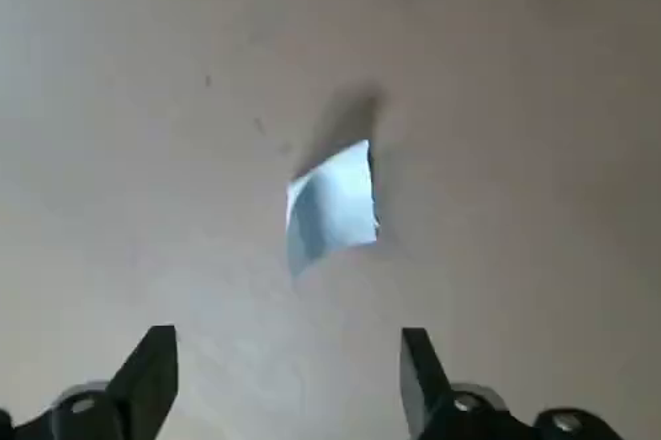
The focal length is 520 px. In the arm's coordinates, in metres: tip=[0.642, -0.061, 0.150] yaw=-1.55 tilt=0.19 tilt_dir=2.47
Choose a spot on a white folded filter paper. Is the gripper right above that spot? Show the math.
White folded filter paper: pixel (333, 205)
Spot straight below the gripper: (335, 196)
Gap right in the picture ≈ -0.001 m
Gap up in the picture ≈ -0.006 m
Picture right, in the arm's axes = (cos(yaw), sin(yaw)) = (cos(-1.55), sin(-1.55)) = (0.021, -1.000)
Picture up, in the arm's axes = (-sin(yaw), cos(yaw)) = (1.000, 0.021)
Move = gap right × picture right + gap up × picture up = -0.001 × (0.021, -1.000) + (-0.006) × (1.000, 0.021) = (-0.006, 0.001) m
Goal = tip + move = (0.642, -0.061) + (-0.006, 0.001) = (0.636, -0.060) m
Distance to move = √((-0.006)² + 0.001²) = 0.006 m
Lined up (within 0.02 m)? 0.006 < 0.02, so yes
